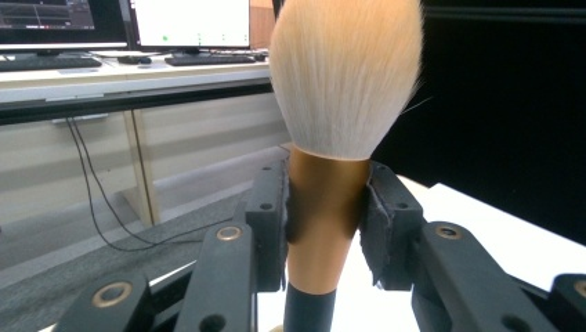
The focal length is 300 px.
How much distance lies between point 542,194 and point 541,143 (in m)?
0.152

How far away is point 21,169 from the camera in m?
1.030

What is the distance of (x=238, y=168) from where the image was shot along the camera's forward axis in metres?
2.044

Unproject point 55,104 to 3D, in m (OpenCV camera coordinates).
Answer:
(-0.584, -0.152, 0.732)

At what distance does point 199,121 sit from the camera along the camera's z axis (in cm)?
144.5

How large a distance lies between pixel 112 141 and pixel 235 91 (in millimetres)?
567

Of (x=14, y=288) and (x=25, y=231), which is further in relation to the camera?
(x=25, y=231)

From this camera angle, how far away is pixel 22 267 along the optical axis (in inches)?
46.51

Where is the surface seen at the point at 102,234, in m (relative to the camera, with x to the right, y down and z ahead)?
(-0.880, 0.315, 1.376)

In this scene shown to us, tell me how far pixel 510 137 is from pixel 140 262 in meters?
1.439

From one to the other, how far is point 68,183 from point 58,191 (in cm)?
4.3

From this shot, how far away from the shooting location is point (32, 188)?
1070mm

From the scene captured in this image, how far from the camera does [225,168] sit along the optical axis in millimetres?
2027

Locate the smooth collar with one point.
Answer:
(325, 223)

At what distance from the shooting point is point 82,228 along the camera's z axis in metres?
1.394

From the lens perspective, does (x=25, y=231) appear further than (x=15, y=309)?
Yes

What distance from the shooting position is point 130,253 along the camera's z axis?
1.296m

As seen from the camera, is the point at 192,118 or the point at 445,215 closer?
the point at 445,215
